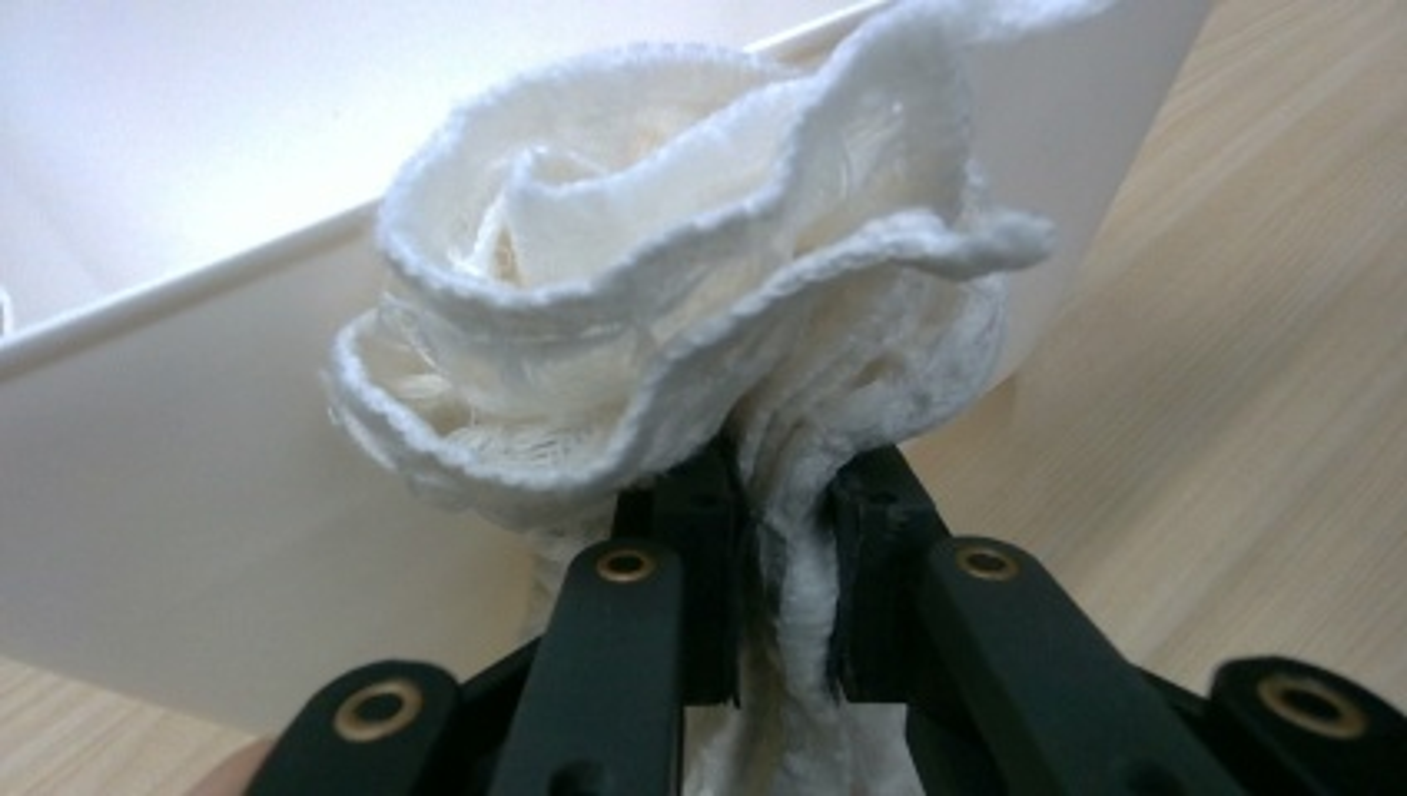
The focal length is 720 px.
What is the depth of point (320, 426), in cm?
8.5
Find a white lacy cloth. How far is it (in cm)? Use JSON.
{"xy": [701, 247], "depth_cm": 7.9}
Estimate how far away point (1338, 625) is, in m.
0.180
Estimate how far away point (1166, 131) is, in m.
0.294
